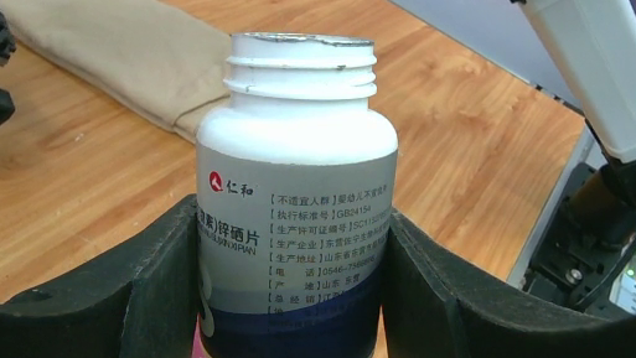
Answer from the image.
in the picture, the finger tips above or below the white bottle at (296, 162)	below
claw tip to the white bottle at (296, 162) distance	5.2cm
